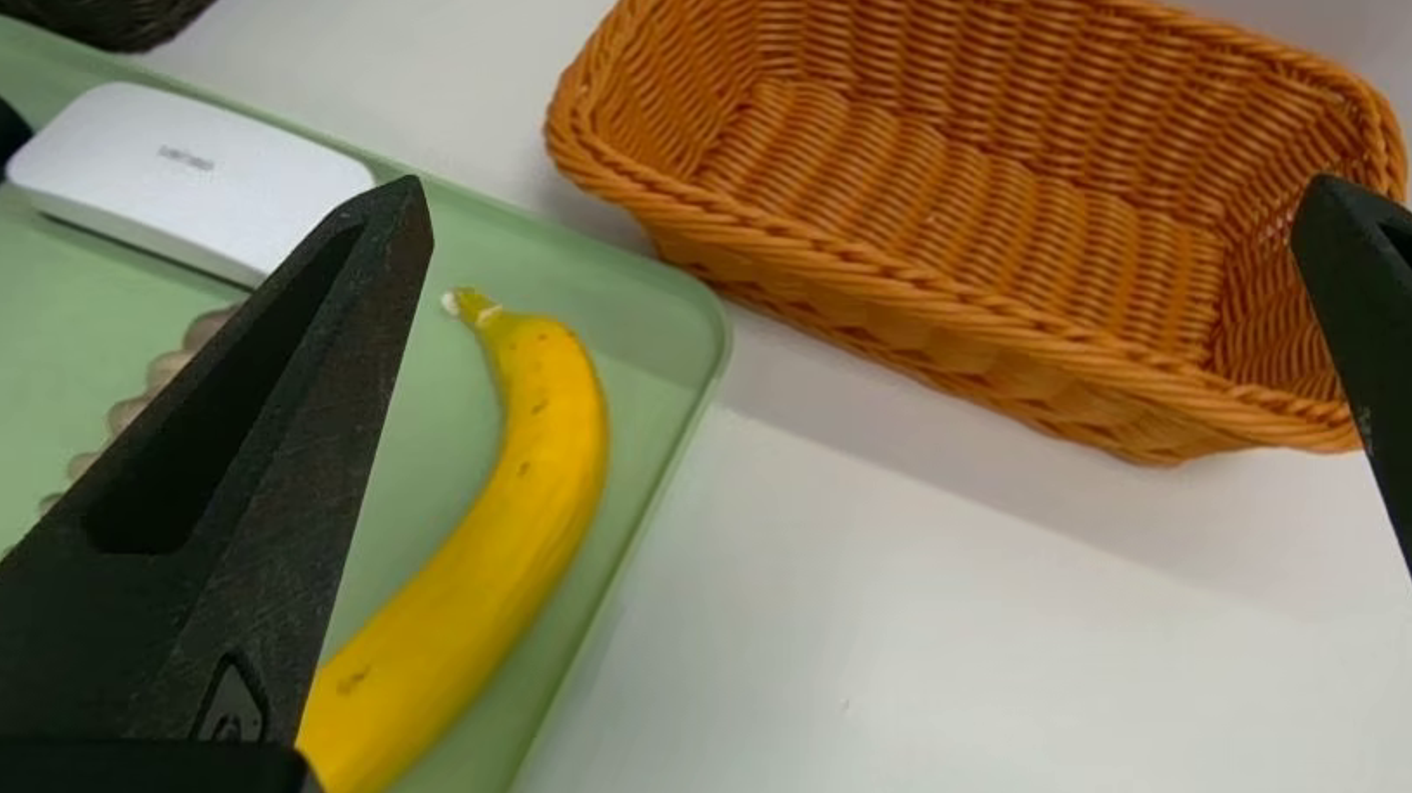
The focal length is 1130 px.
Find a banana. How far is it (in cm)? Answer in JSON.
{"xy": [416, 662], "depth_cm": 31.3}
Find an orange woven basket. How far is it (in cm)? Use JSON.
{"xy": [955, 151], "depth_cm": 50.7}
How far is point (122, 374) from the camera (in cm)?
39.5
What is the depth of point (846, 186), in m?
0.483
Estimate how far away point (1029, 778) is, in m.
0.348
